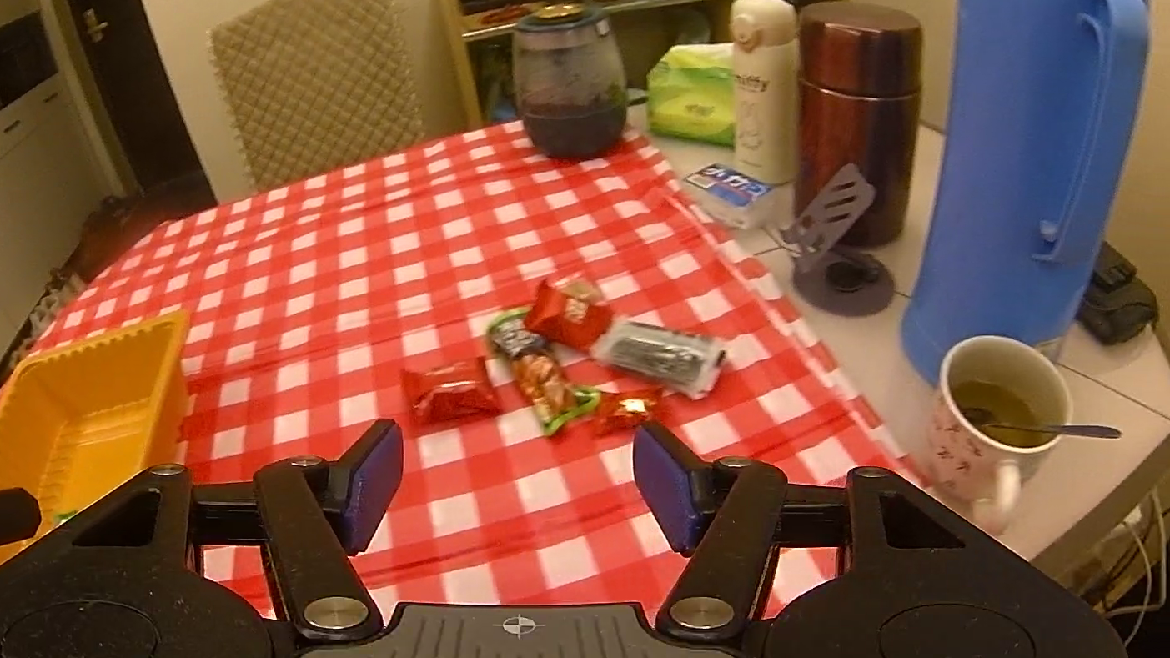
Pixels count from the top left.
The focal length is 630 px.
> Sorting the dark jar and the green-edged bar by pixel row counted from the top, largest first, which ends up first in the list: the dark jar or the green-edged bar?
the green-edged bar
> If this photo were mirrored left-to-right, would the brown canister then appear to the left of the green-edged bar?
yes
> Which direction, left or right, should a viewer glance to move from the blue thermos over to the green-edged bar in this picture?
left
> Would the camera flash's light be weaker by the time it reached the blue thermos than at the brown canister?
no
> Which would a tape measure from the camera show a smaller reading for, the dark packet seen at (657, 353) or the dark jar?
the dark packet
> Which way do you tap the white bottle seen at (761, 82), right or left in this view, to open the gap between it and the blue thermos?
left
